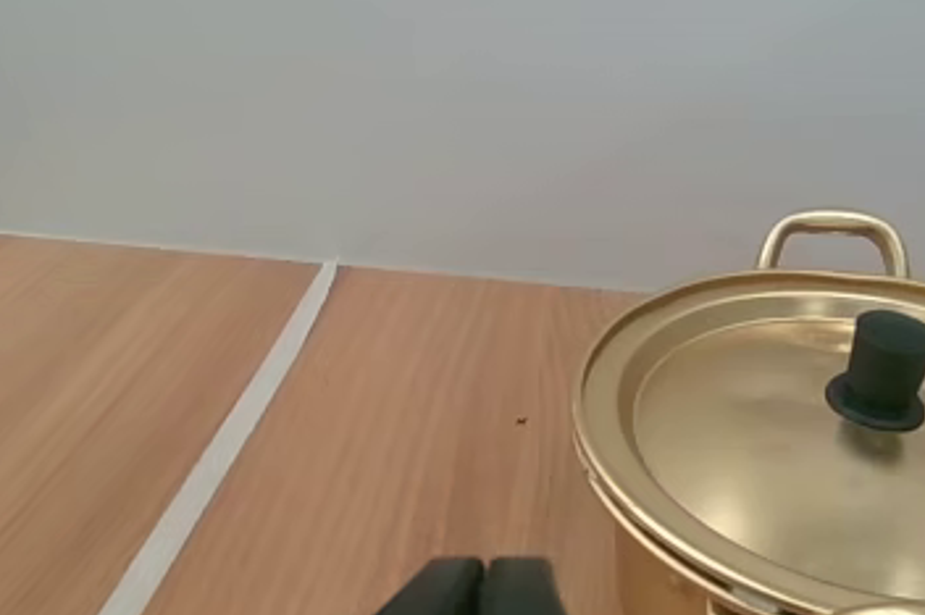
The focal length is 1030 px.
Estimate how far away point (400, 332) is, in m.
0.45
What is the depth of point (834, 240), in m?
0.48
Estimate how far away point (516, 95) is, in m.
0.45
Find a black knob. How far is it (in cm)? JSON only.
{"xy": [884, 369], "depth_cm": 26.8}
